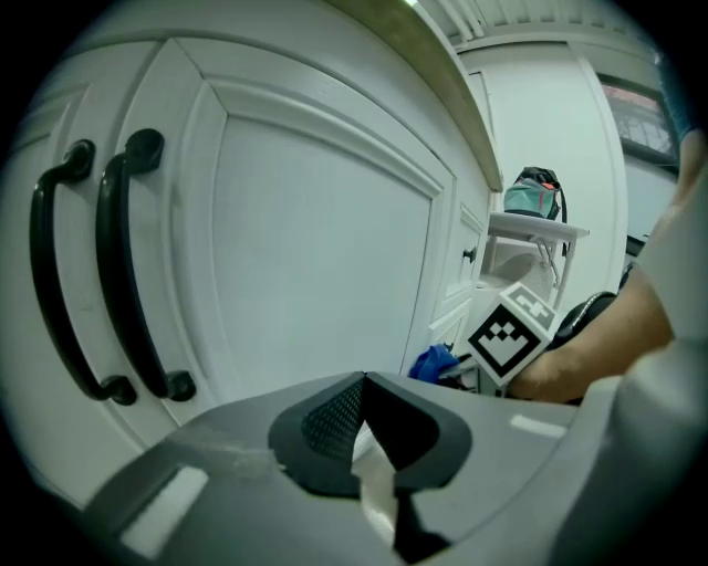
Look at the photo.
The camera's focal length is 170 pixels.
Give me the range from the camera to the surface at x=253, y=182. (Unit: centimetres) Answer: 6.3 cm.
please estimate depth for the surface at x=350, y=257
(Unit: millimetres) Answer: 116 mm.
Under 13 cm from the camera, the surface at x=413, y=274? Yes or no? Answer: No.
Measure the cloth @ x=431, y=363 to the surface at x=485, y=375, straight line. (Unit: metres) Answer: 0.072 m.
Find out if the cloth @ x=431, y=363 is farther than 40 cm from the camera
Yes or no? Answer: No.
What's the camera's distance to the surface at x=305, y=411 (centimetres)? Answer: 5.7 cm.
